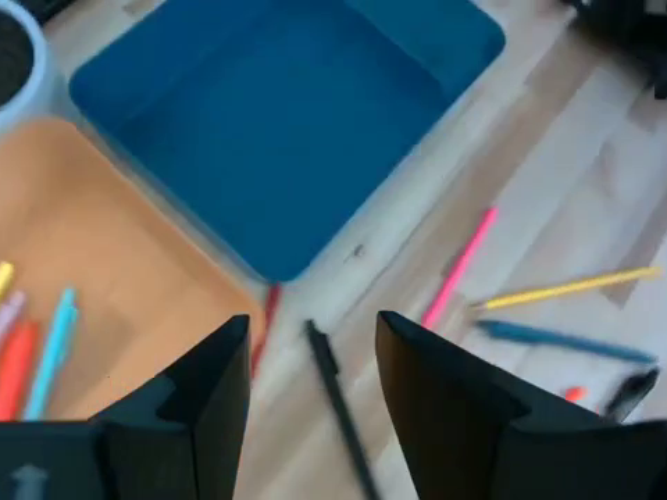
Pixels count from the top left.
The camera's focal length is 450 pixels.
Should someone push the light blue pen near (57, 349) rightward, as the camera sees it, to bring it within the gripper's reach?
yes

If the red pen near (17, 360) drifted to the left in the image and the pink pencil near (439, 303) didn't move, would the two get closer horizontally?
no

Suppose the pink pencil near (439, 303) and the light blue pen near (57, 349) trade spots. Would the pink pencil near (439, 303) then be the one farther left in the image?
yes

Seen from the wrist camera, if the arm fetches the red pen near (17, 360) and brings it back to the gripper's starting point, is the trip back a move to the left?
no

